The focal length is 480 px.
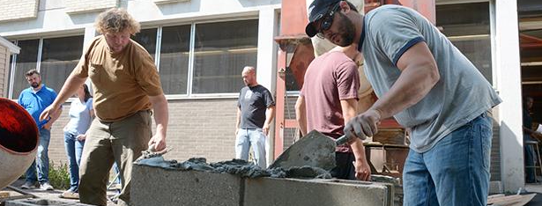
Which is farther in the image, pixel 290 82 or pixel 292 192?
pixel 290 82

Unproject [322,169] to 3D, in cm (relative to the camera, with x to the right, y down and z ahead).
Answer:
(26, 33, 238)

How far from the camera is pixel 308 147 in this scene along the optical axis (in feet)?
8.10

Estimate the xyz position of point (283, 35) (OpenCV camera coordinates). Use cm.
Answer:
(12, -67, 474)

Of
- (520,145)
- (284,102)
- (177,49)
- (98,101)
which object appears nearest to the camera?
(98,101)

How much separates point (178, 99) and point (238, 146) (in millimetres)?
3976

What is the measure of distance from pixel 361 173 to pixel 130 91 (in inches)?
73.5

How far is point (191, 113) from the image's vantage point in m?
10.2

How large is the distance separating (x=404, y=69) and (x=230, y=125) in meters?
7.77

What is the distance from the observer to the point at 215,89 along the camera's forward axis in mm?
10229

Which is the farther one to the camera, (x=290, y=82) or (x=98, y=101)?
(x=290, y=82)

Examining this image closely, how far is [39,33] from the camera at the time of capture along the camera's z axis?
12.2 m

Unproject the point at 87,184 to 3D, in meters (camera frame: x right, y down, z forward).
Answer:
(-1.42, 0.63, 3.71)

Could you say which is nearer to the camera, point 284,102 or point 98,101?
point 98,101

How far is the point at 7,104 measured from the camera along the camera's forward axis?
4093mm

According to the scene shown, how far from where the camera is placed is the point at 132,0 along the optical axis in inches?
437

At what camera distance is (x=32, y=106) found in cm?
728

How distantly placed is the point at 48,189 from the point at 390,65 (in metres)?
6.90

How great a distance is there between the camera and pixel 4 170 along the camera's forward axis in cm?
385

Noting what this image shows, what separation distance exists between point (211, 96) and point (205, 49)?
3.61 feet

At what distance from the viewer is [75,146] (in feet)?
23.7

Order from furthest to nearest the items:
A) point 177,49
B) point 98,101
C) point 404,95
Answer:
point 177,49
point 98,101
point 404,95

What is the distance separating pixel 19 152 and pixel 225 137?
5938mm
